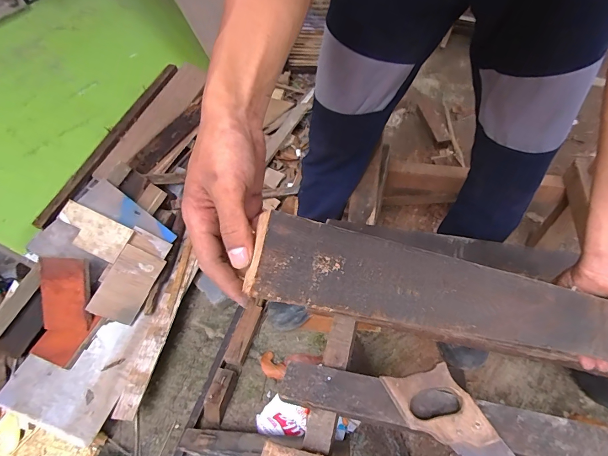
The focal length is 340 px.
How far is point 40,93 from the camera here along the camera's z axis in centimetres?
103.2

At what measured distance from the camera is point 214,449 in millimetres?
715

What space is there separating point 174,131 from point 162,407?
0.883 m

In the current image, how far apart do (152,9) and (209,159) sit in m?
1.444

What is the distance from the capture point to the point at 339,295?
9.61 inches

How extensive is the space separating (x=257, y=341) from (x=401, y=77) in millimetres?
719

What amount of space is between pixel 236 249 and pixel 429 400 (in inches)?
16.60

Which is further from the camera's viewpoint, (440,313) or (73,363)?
(73,363)

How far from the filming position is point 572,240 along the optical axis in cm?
96.7

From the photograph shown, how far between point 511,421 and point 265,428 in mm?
522

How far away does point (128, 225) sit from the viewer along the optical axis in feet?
3.127

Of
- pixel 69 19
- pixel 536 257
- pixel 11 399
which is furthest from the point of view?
pixel 69 19

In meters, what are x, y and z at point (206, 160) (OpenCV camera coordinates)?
(-0.069, -0.048, 0.246)

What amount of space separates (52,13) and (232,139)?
124.8cm

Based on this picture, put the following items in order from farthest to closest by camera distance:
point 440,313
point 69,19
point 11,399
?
point 69,19 > point 11,399 > point 440,313

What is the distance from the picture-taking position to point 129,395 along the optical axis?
78.1cm

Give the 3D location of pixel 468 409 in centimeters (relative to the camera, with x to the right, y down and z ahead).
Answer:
(23.0, 25.2, 46.0)

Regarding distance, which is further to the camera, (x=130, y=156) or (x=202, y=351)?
(x=130, y=156)

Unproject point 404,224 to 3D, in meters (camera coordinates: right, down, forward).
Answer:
(0.333, -0.012, 1.097)

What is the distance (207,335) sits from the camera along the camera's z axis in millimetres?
944

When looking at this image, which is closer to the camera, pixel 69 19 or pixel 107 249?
pixel 107 249

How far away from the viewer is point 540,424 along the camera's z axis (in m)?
0.458

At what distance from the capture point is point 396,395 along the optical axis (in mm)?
477
